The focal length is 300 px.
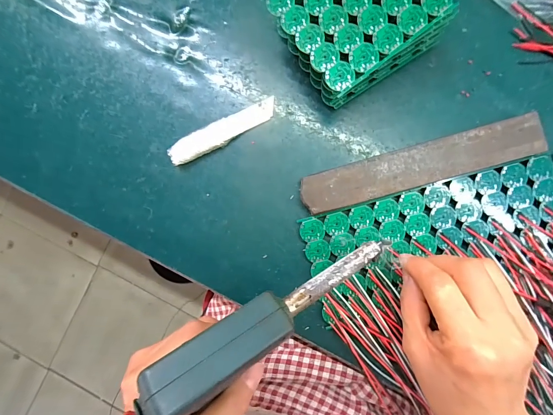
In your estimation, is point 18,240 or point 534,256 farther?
point 18,240

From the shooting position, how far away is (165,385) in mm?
143

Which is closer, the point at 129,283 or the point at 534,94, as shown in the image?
the point at 534,94

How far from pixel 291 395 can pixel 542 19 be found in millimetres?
413

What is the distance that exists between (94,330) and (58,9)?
102.1 centimetres

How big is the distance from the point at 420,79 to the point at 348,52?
0.284 feet

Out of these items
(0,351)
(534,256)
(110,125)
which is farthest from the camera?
(0,351)

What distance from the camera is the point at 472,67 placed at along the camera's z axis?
0.861 feet

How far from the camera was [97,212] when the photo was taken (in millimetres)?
281

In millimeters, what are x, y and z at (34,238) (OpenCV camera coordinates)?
(-871, 111, 1072)

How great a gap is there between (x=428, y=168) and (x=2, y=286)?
143.1cm

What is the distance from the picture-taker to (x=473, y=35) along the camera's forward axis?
263mm

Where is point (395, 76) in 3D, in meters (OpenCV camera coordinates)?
(0.105, -0.117, 0.265)

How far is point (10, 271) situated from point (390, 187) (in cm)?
135.2

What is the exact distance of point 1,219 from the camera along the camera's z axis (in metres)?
1.056

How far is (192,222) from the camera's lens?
0.903 feet

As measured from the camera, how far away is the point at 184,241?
276mm

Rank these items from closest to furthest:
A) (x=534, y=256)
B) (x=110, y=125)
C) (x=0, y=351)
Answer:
(x=534, y=256) → (x=110, y=125) → (x=0, y=351)

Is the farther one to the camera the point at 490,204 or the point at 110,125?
the point at 110,125

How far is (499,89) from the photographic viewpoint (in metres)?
0.261

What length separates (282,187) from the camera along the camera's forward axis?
27.0cm

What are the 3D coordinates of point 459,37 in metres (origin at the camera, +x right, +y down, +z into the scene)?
(0.161, -0.151, 0.263)

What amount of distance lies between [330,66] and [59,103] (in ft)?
0.841
